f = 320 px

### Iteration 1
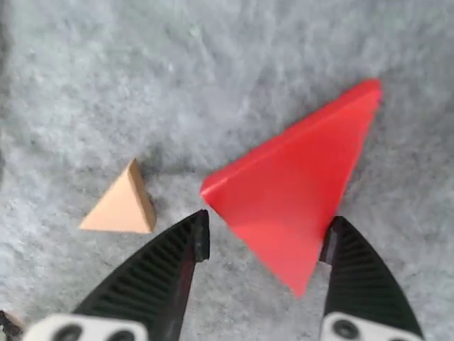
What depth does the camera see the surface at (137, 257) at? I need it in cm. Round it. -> 10 centimetres
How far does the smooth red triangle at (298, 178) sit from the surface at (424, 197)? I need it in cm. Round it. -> 5 centimetres
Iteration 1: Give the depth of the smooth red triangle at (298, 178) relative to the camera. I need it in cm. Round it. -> 11 centimetres

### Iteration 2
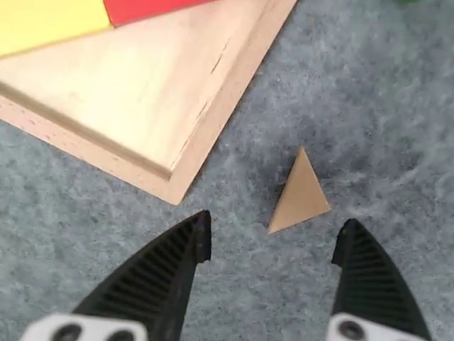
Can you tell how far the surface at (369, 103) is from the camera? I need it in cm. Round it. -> 16 centimetres
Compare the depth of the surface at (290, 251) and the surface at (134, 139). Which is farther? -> the surface at (290, 251)
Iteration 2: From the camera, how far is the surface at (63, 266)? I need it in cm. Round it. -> 17 centimetres
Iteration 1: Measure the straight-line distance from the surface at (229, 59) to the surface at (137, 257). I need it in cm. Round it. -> 7 centimetres
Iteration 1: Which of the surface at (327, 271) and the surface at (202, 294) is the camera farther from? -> the surface at (202, 294)
